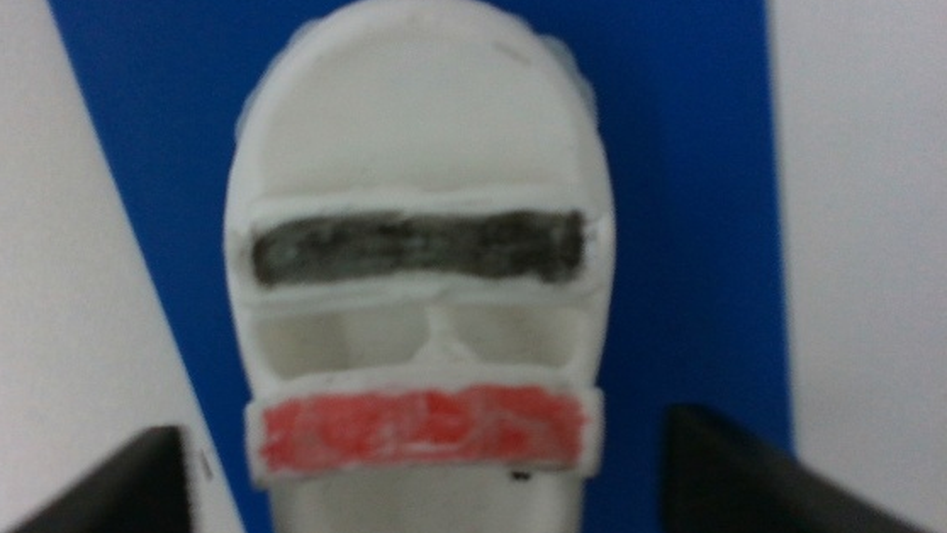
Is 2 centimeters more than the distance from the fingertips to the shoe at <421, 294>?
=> No
